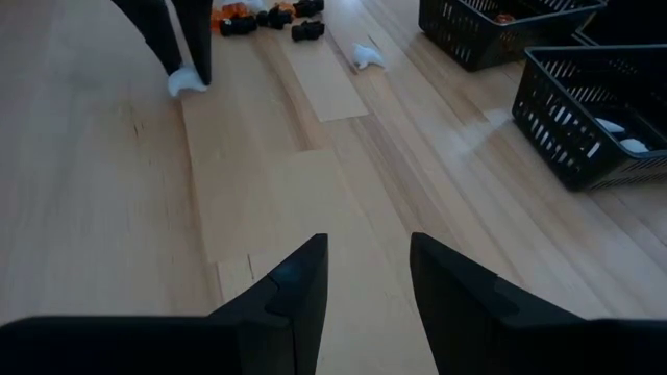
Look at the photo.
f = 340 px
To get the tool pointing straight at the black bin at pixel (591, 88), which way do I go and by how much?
right 21.3 cm and up 3.5 cm
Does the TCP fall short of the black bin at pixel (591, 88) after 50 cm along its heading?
no
